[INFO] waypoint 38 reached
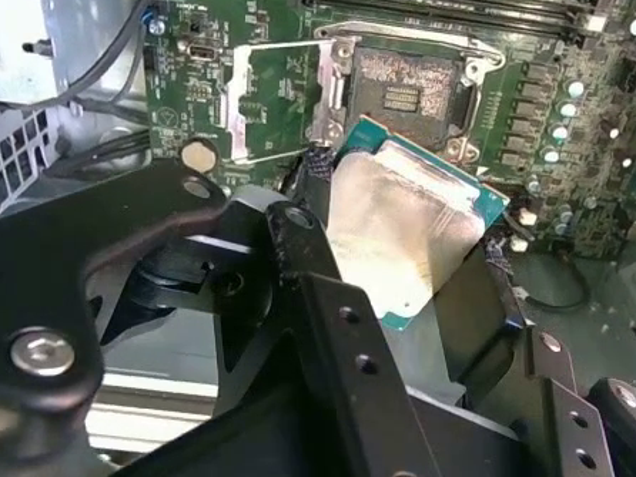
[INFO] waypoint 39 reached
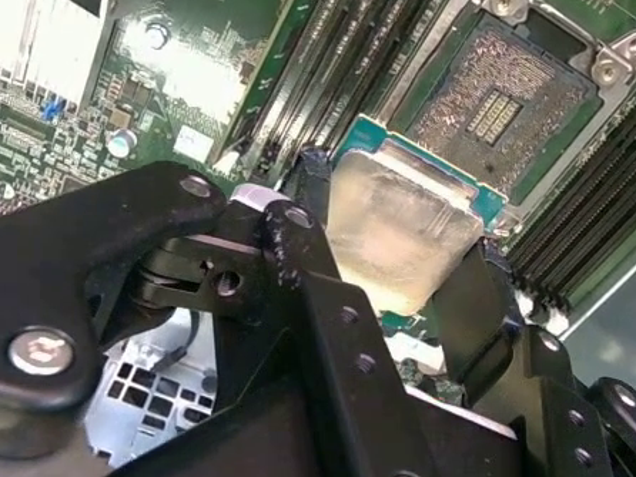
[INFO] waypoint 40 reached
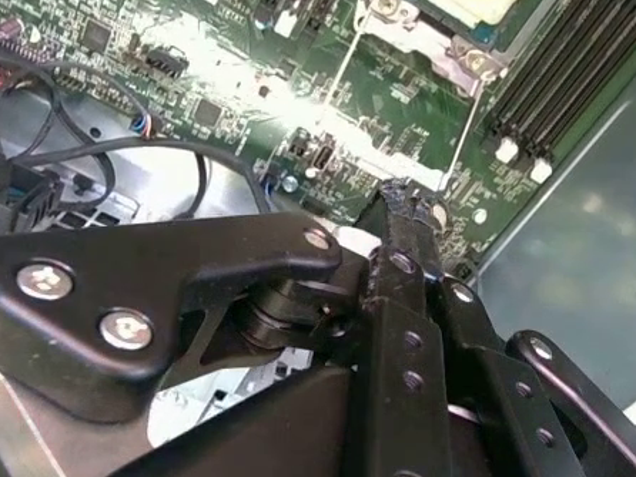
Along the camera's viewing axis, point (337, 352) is 10 cm out.
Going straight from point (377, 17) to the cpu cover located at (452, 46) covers 4 cm.
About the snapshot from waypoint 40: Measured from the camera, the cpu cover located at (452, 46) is 25 cm away.
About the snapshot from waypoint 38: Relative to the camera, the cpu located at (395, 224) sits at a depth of 14 cm.
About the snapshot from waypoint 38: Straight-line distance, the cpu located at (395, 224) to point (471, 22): 19 cm.
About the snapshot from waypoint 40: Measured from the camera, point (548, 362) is 11 cm away.
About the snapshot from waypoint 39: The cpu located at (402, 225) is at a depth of 14 cm.
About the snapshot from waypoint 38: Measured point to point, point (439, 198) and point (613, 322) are 22 cm apart.
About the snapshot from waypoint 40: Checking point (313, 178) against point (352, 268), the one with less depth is point (352, 268).
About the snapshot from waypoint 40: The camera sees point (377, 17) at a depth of 24 cm.
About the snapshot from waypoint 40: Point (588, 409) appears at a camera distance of 10 cm.
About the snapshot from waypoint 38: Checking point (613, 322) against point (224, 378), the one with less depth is point (224, 378).
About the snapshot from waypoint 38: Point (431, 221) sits 14 cm from the camera.
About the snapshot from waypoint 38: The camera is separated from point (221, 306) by 11 cm.
